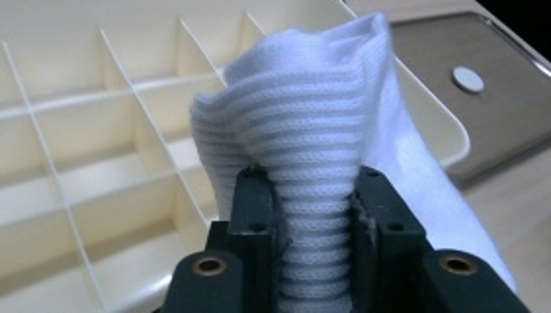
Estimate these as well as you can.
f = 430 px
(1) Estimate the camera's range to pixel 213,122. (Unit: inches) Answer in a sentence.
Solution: Pixel 213,122 sits about 3.8 inches away.
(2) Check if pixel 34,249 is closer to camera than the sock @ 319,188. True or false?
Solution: False
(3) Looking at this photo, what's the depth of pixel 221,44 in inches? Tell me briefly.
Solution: Looks like 13.7 inches.
